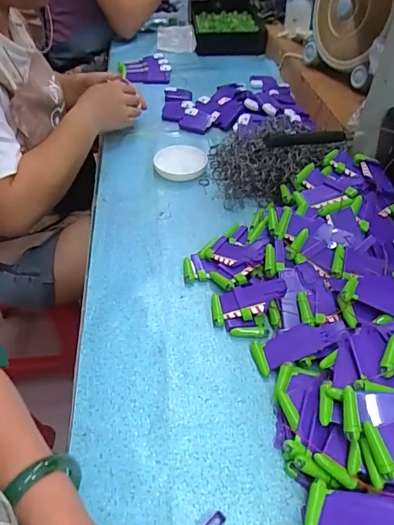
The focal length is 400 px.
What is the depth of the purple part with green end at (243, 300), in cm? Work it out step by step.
Endpoints: (211, 313), (286, 285)
Actual size ~ 9.3 cm
Size in pixels = sqrt((286 - 211)**2 + (313 - 285)**2) = 80 px
Depth = focal length * actual size / size in pixels = 400 * 9.3 / 80 = 46.5 cm
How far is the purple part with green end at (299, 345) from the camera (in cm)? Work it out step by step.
Endpoints: (254, 361), (341, 322)
Actual size ~ 10.3 cm
Size in pixels = sqrt((341 - 254)**2 + (361 - 322)**2) = 95 px
Depth = focal length * actual size / size in pixels = 400 * 10.3 / 95 = 43.4 cm
